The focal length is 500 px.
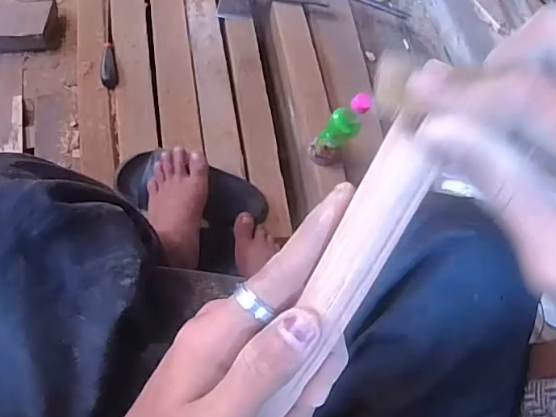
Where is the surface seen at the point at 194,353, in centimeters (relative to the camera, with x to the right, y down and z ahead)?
(-3.5, 6.1, 20.2)

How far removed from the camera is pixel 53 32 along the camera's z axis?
1.096m

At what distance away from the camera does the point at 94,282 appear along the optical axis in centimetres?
27.3

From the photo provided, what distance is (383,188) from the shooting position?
0.618 ft

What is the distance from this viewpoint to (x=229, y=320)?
204 millimetres

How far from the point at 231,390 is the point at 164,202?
22.97 inches

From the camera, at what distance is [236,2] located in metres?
1.054

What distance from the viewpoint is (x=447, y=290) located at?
12.67 inches

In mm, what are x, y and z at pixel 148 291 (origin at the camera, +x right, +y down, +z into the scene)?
(-78, 49, 288)

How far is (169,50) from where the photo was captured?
3.297 ft

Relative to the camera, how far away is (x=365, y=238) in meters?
0.192

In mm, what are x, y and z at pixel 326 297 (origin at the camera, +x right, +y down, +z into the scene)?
(20, 36, 199)

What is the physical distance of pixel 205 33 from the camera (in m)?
1.040
